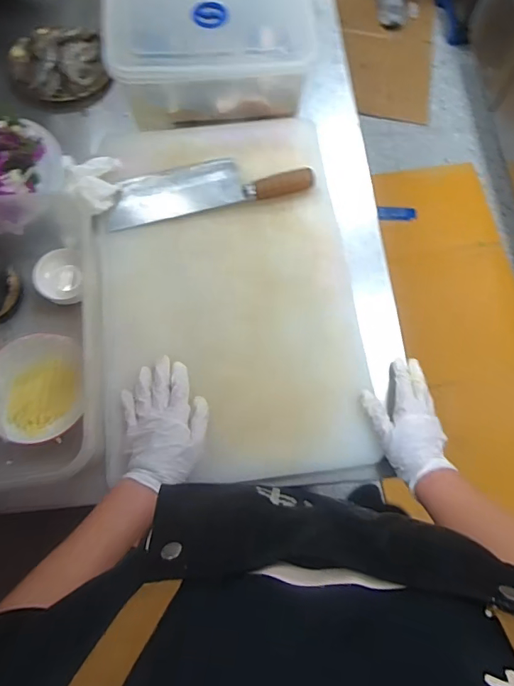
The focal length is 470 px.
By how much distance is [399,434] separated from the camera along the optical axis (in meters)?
0.562

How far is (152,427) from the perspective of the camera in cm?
55.4

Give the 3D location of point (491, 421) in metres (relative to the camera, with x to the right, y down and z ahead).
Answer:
(0.751, 0.251, 1.513)

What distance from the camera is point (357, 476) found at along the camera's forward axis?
23.52 inches

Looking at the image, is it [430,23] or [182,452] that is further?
[430,23]

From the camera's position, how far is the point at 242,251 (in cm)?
66.9

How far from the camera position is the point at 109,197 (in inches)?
26.32

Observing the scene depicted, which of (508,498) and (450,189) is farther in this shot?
(450,189)

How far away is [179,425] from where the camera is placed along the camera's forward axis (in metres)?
0.556

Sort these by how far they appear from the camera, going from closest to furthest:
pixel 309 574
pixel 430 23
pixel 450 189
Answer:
1. pixel 309 574
2. pixel 450 189
3. pixel 430 23

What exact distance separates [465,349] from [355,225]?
3.419 feet

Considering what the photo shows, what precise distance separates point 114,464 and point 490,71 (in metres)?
1.894

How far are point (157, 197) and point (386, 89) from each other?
1.545 m

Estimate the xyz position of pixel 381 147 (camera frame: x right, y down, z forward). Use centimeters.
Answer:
(46.9, -73.7, 178.1)

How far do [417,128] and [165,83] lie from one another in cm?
138.3

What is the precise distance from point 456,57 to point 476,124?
1.057 feet

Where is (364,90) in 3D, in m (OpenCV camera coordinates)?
(0.420, -0.985, 1.846)

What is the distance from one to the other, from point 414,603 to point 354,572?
34 millimetres

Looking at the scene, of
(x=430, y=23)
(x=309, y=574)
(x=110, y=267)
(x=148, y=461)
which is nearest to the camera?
(x=309, y=574)

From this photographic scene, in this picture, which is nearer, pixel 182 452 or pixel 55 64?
pixel 182 452

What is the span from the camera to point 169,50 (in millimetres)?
719

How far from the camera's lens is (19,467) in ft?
1.947

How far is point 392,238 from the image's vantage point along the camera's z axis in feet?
5.470
